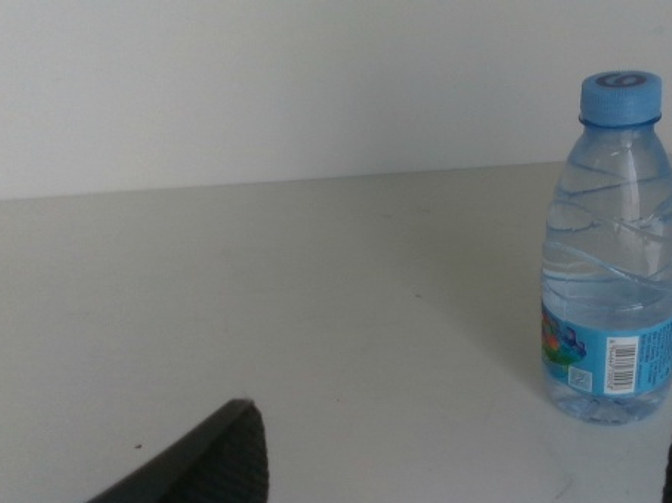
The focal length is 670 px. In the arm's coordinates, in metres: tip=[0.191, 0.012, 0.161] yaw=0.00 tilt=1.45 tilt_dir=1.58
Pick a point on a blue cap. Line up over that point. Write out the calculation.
Blue cap: at (620, 96)
Where the gripper would land: below the picture
Offset right in the picture ≈ 0.067 m
Offset up in the picture ≈ 0.174 m
Picture right, in the arm's axes = (cos(yaw), sin(yaw)) = (cos(0.00), sin(0.00)) = (1.000, 0.000)
Picture up, in the arm's axes = (-sin(yaw), cos(yaw)) = (0.000, 1.000)
Move = offset right × picture right + offset up × picture up = 0.067 × (1.000, 0.000) + 0.174 × (0.000, 1.000) = (0.067, 0.174) m
New position = tip + move = (0.191, 0.012) + (0.067, 0.174) = (0.258, 0.186) m
Distance to move = √(0.067² + 0.174²) = 0.186 m
Lined up before moving (within 0.02 m)? 0.186 ≥ 0.02, so no
